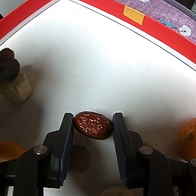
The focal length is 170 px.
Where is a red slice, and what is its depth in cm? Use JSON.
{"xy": [93, 125], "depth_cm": 10.7}
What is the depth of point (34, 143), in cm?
12.7
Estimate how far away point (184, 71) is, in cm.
14.5
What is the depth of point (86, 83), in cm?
15.1
